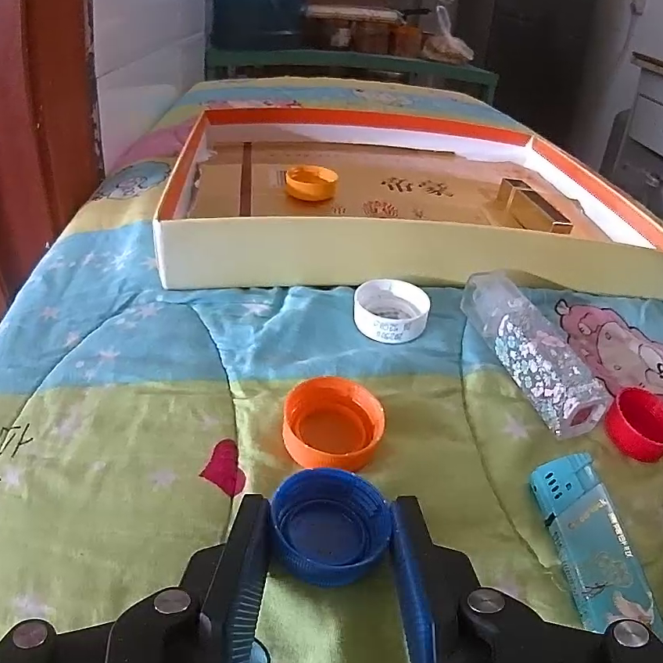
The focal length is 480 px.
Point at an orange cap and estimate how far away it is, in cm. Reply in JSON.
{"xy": [331, 417], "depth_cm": 15.4}
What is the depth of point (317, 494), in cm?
12.7
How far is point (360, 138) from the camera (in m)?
0.372
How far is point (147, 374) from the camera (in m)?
0.164
